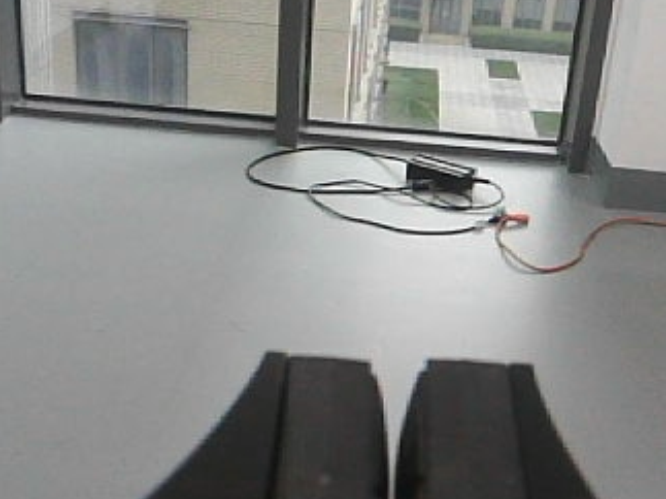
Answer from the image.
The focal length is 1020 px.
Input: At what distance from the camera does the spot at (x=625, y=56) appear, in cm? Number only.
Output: 244.8
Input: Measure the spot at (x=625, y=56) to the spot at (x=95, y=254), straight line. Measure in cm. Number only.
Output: 132.2
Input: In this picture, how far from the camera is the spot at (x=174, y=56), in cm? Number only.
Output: 290.1
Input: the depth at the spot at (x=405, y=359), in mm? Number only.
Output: 1840
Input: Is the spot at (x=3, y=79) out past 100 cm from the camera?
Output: yes
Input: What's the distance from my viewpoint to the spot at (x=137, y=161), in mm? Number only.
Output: 2523
